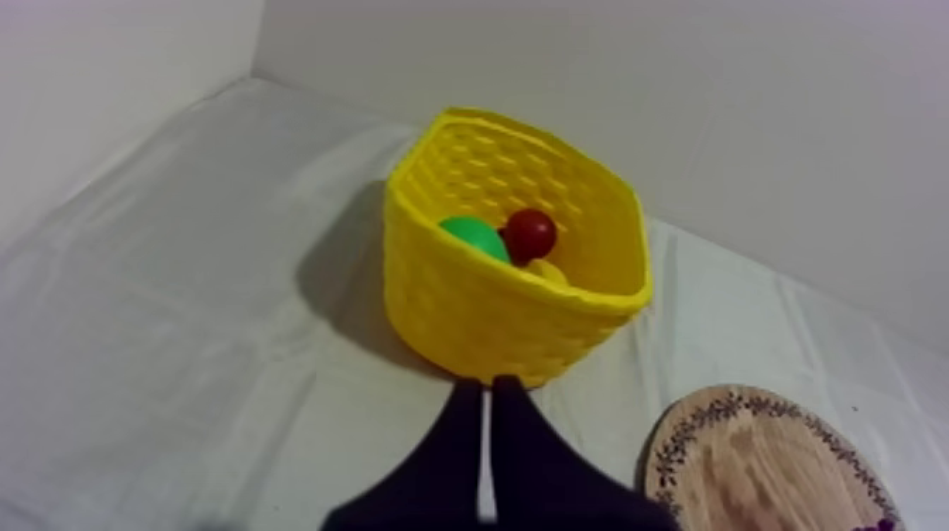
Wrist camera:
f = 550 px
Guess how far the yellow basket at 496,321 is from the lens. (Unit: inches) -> Roughly 13 inches
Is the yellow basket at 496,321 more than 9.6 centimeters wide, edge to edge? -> Yes
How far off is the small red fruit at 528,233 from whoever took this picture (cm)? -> Roughly 47 centimeters
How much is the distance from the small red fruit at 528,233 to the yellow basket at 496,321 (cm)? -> Roughly 16 centimeters
